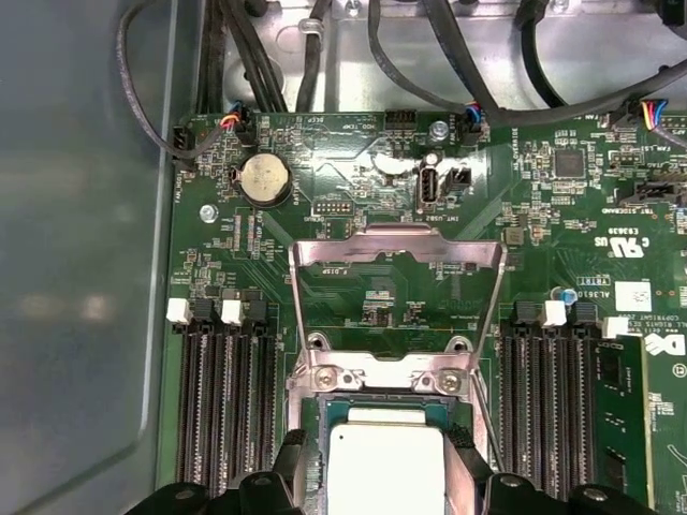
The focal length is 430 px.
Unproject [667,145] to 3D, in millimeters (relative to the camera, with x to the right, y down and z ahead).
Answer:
(130, -47, 168)

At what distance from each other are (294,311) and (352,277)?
27 mm

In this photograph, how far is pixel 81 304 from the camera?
129 mm

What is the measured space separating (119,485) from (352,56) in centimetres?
19.8

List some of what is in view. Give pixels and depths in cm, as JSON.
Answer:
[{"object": "round coin battery", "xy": [265, 177], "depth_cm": 17.2}, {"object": "cpu cover", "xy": [397, 250], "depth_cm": 16.9}]

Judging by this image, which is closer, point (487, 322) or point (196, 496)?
point (196, 496)

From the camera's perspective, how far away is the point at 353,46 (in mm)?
196

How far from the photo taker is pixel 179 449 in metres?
0.165

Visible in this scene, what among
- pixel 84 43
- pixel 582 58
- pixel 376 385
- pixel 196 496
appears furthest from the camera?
pixel 582 58

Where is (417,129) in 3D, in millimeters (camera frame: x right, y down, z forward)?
(31, -55, 175)

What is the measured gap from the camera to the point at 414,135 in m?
0.175

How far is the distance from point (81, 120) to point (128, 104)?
0.027 metres

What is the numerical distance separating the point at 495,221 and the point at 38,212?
0.503 feet

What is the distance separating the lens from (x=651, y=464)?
12.6 centimetres

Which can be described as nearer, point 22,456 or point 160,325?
point 22,456

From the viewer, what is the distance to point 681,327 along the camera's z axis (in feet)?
0.526

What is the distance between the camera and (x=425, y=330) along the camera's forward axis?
16.6 centimetres

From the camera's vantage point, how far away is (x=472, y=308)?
16.6cm
